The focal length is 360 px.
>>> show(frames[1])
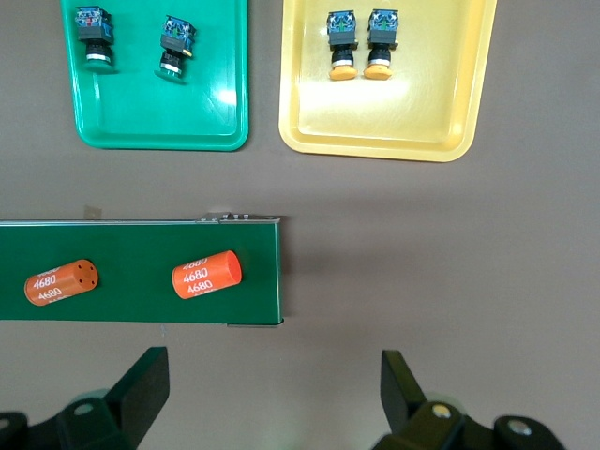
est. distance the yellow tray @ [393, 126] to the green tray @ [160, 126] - 34.2cm
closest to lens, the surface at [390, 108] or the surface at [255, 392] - The surface at [390, 108]
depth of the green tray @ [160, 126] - 53.5cm
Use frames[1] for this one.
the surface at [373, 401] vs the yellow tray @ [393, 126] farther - The surface at [373, 401]
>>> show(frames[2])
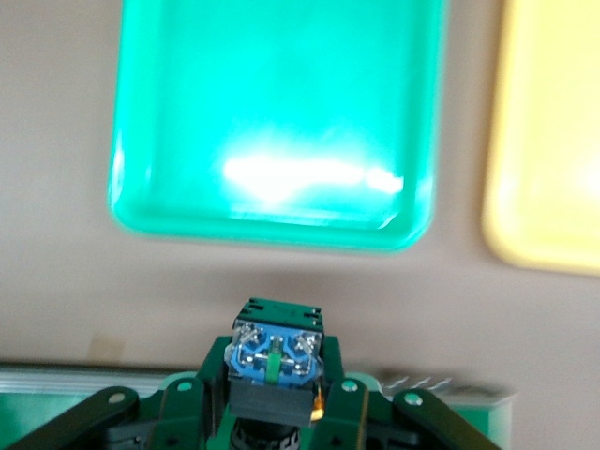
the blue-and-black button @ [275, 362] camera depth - 12.7cm
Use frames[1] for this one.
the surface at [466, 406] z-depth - 61.2cm
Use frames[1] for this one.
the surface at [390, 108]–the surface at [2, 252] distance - 59.8cm
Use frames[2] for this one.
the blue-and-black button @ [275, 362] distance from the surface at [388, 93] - 25.2cm
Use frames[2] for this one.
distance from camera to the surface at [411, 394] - 10.8cm
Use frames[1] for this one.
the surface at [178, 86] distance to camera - 52.2cm
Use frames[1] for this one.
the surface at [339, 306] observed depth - 58.4cm
